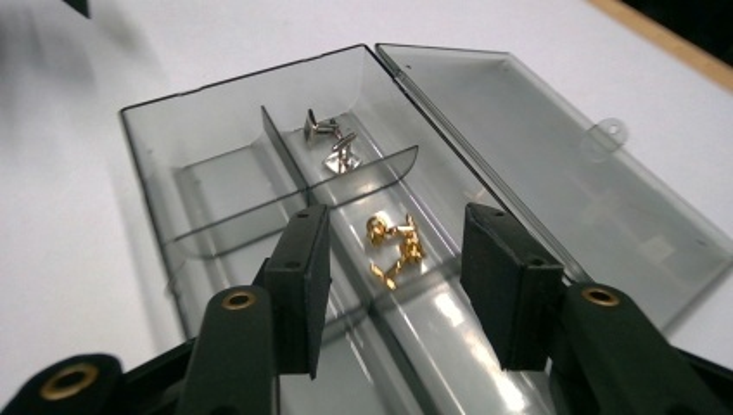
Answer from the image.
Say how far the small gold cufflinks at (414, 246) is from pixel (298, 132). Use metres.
0.098 metres
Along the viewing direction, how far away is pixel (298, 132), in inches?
8.6 inches
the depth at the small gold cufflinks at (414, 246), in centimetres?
17.4 centimetres
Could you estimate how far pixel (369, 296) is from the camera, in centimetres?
16.7 centimetres
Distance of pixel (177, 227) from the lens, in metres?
0.182 metres
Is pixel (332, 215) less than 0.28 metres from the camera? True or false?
true
